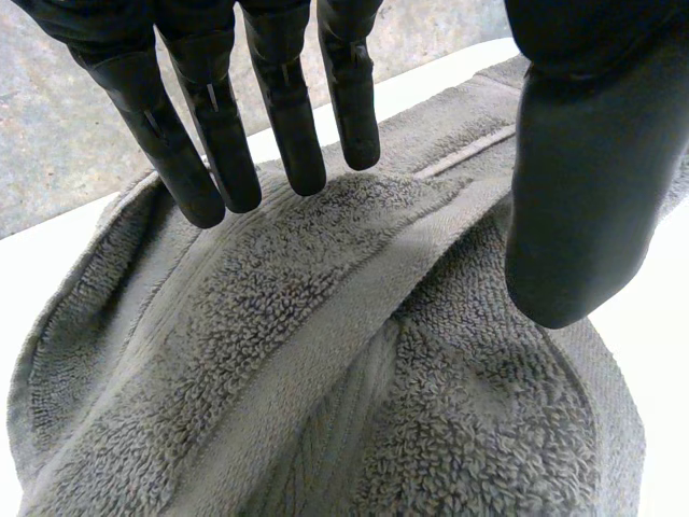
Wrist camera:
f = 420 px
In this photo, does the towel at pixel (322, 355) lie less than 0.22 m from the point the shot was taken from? yes
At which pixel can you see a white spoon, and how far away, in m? no white spoon visible
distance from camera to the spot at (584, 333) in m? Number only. 0.125
